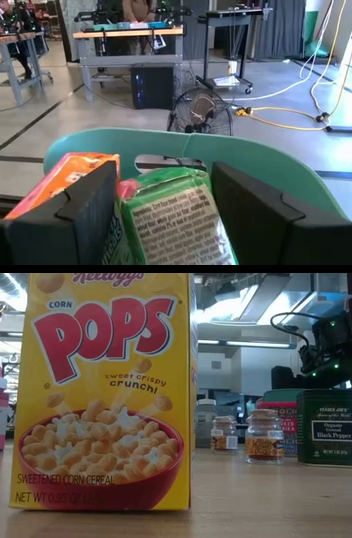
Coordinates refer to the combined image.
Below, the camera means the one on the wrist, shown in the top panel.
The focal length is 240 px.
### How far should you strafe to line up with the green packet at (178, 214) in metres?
0.004 m to the right

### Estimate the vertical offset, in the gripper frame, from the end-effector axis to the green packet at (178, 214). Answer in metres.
0.010 m down

